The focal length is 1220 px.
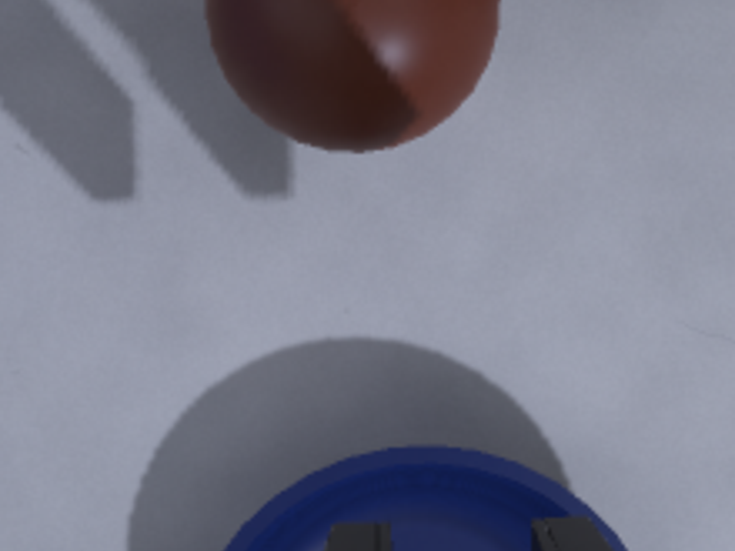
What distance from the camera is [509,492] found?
8.48 inches

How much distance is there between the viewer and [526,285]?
0.723ft

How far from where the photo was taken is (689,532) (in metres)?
0.23

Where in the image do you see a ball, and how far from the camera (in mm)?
(352, 5), 166 mm

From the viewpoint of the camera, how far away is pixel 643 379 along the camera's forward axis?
223 mm

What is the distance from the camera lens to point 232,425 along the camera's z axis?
0.23 metres

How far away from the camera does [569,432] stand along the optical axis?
225mm

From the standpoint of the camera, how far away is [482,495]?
0.22 metres

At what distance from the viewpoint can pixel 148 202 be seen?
218 millimetres
